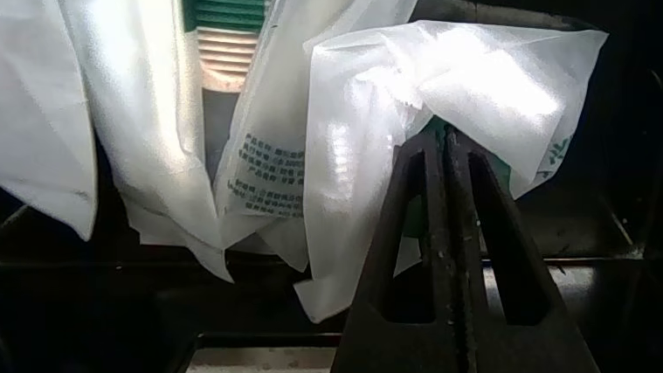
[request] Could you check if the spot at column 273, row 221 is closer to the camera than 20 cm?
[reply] yes
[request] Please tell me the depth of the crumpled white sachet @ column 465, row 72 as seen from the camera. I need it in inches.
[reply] 4.6 in from the camera.
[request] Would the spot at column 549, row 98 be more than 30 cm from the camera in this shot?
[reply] no
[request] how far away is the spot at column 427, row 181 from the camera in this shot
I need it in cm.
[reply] Close to 11.2 cm.
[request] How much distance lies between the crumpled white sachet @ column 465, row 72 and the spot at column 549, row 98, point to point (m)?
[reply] Roughly 0.020 m.
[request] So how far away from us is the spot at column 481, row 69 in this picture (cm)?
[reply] Around 11.6 cm.
